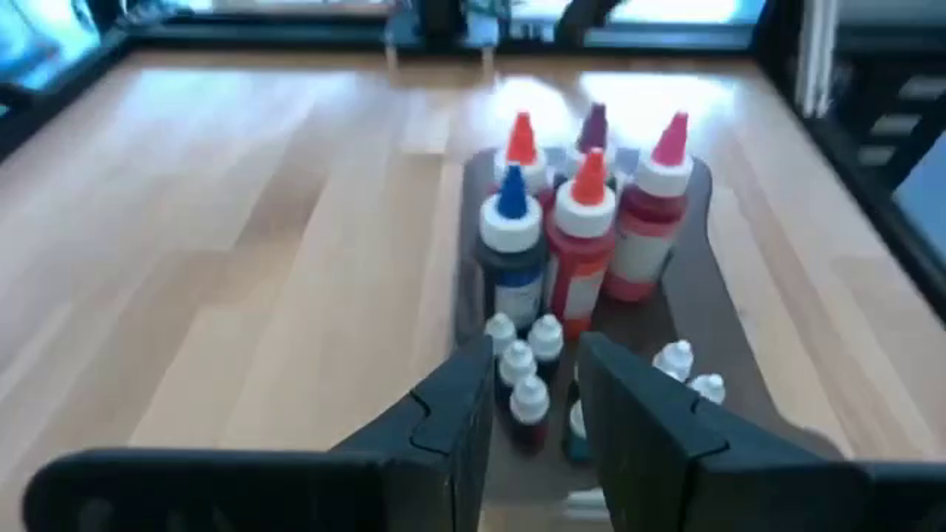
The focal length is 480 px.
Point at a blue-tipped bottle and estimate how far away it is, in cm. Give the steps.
Position in the image: (510, 243)
Edges: (476, 244), (546, 253)
Apparent size = √((546 − 476)² + (253 − 244)²) = 71 px
True size ≈ 3.4 cm
Distance from the camera = focal length × true size ÷ apparent size = 480 × 3.4 ÷ 71 = 23.0 cm
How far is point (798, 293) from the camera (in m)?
0.314
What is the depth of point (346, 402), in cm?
25.9
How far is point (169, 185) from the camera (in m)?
0.386
